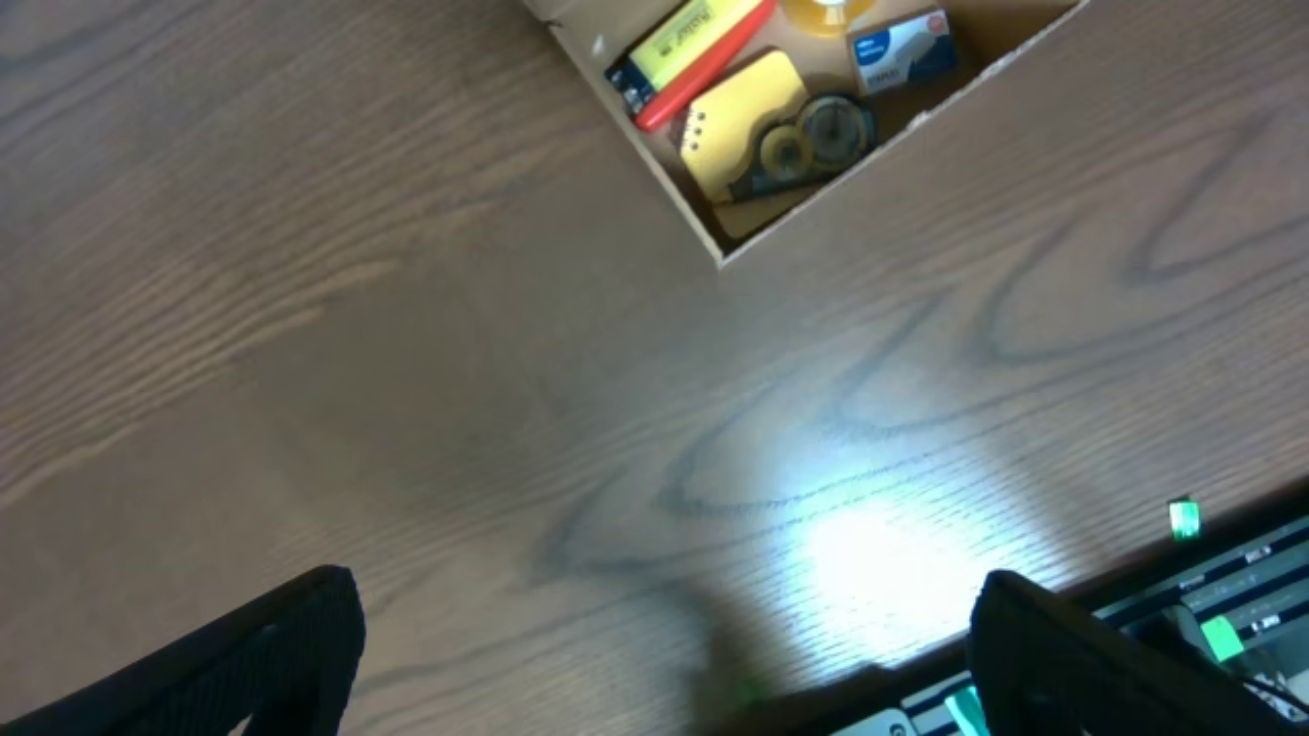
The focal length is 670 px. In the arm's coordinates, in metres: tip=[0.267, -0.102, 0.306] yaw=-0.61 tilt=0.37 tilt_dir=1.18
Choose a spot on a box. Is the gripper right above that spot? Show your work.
Box: pixel (725, 225)
Going straight down, the gripper lands at: (700, 377)
Offset right in the picture ≈ 0.013 m
Offset up in the picture ≈ 0.091 m
Picture right, in the arm's axes = (cos(yaw), sin(yaw)) = (cos(-0.61), sin(-0.61)) = (0.820, -0.573)
Picture up, in the arm's axes = (-sin(yaw), cos(yaw)) = (0.573, 0.820)
Move = offset right * picture right + offset up * picture up = 0.013 * (0.820, -0.573) + 0.091 * (0.573, 0.820) = (0.063, 0.067) m
Target = tip + move = (0.267, -0.102) + (0.063, 0.067) = (0.330, -0.035) m
Distance to move = sqrt(0.063^2 + 0.067^2) = 0.092 m
Lined up (within 0.02 m)? 0.092 >= 0.02, so no
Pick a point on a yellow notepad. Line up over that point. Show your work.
Yellow notepad: pixel (761, 95)
Going straight down, the gripper lands at: (700, 377)
Offset right in the picture ≈ 0.032 m
Offset up in the picture ≈ 0.163 m
Picture right, in the arm's axes = (cos(yaw), sin(yaw)) = (cos(-0.61), sin(-0.61)) = (0.820, -0.573)
Picture up, in the arm's axes = (-sin(yaw), cos(yaw)) = (0.573, 0.820)
Move = offset right * picture right + offset up * picture up = 0.032 * (0.820, -0.573) + 0.163 * (0.573, 0.820) = (0.120, 0.115) m
Target = tip + move = (0.267, -0.102) + (0.120, 0.115) = (0.387, 0.013) m
Distance to move = sqrt(0.120^2 + 0.115^2) = 0.166 m
Already lined up (within 0.02 m)? 0.166 >= 0.02, so no
